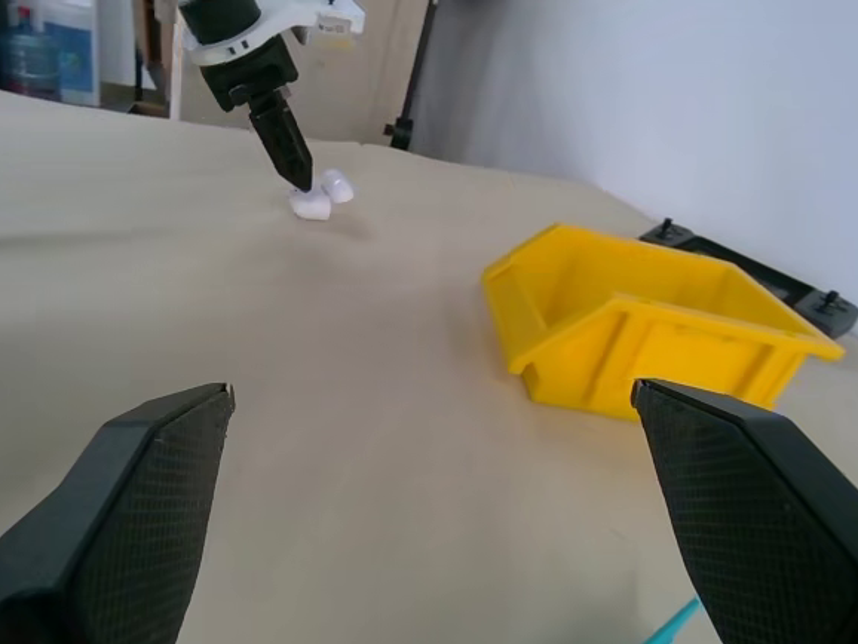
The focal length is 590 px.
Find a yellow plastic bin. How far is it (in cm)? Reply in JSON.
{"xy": [598, 312], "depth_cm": 29.5}
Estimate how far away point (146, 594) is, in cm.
6.7
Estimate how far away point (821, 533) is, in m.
0.060
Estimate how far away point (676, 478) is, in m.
0.090
